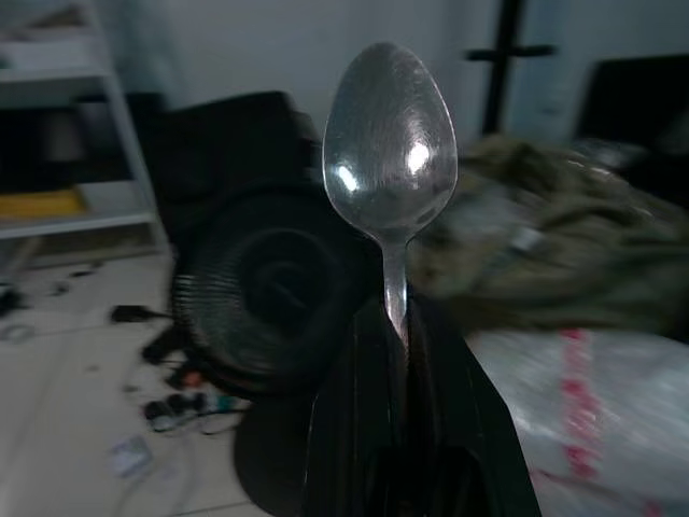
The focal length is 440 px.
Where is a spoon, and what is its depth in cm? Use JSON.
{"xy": [390, 139], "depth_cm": 11.9}
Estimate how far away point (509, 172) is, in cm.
87.0
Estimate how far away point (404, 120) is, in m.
0.12
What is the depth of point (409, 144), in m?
0.12
